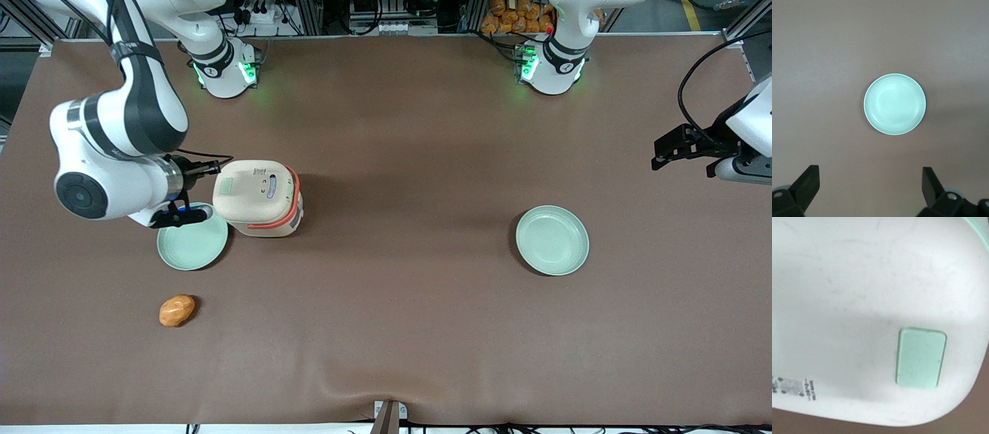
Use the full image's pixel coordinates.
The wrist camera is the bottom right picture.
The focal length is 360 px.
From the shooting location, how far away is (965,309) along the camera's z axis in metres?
0.18

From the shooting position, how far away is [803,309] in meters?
0.20

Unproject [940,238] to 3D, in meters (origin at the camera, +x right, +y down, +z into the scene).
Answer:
(0.029, -0.041, 0.173)

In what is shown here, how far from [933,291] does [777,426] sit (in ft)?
1.59

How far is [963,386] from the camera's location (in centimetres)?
22.0

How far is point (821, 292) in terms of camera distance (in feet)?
0.63

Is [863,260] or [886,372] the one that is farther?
[886,372]

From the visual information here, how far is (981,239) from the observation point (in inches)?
7.25

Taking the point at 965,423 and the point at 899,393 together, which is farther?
the point at 965,423

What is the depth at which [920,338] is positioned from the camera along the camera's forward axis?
0.20 m

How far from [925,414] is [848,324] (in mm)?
84

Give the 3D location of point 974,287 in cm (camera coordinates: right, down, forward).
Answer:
(4.8, -1.9, 18.0)

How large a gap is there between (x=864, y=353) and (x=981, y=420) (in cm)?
34.2

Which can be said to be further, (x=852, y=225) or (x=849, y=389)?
(x=849, y=389)

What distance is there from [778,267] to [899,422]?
4.99 inches

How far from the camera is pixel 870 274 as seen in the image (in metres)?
0.18

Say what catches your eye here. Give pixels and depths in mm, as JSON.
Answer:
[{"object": "button", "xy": [921, 358], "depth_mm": 203}]

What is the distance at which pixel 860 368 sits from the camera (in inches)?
8.52
